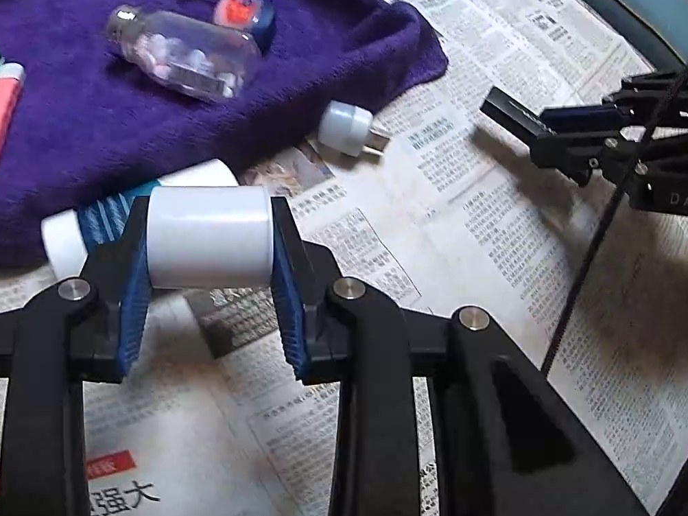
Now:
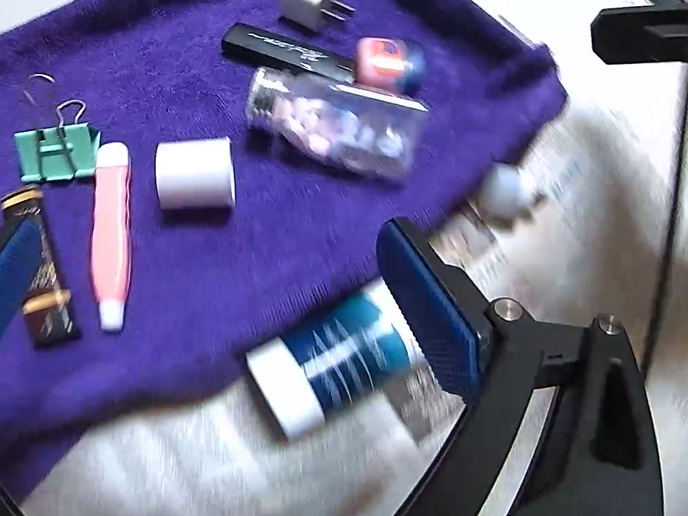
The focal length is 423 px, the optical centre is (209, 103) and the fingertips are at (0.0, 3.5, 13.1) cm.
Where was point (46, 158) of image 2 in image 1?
out of view
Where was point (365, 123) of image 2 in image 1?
[197, 52]
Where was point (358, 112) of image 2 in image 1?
[192, 42]
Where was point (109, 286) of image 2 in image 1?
out of view
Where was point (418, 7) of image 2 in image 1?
out of view
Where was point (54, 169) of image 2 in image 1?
out of view
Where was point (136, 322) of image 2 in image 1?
out of view
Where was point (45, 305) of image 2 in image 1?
out of view
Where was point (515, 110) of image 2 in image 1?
[358, 53]
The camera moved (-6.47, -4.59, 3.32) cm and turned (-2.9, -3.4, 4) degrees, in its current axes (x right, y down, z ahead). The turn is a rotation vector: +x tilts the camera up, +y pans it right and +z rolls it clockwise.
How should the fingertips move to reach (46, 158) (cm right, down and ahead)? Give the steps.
Match in image 1: out of view, so can't triangulate
Estimated depth ≈ 20.0 cm
Right of the camera ≈ -8.1 cm
Down from the camera ≈ 2.7 cm
From the fingertips = (right, down, depth) − fingertips = (-8.1, 2.7, 20.0) − (0.0, 3.5, 13.1) = (-8.1, -0.8, 6.9) cm
Would the fingertips close on that exact spot? no
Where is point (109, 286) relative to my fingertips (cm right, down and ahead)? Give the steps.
Match in image 1: out of view, so can't triangulate
Estimated depth ≈ 15.7 cm
Right of the camera ≈ -4.1 cm
Down from the camera ≈ 7.4 cm
From the fingertips = (right, down, depth) − fingertips = (-4.1, 7.4, 15.7) − (0.0, 3.5, 13.1) = (-4.1, 3.9, 2.6) cm
Would the fingertips close on that exact spot? no
